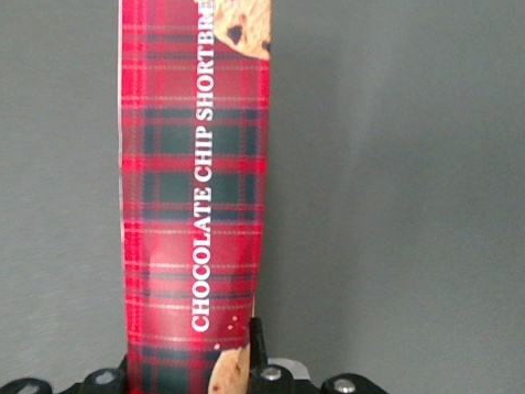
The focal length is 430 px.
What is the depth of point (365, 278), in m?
0.209
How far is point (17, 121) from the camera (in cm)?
21.0
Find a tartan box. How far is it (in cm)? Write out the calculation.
Location: (195, 88)
Opposite edges: (121, 199), (263, 200)
Apparent size = sqrt((263 - 121)^2 + (200 - 199)^2) = 142 px
Physical size ≈ 3.7 cm
Depth = focal length * physical size / apparent size = 430 * 3.7 / 142 = 11.2 cm
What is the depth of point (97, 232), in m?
0.211
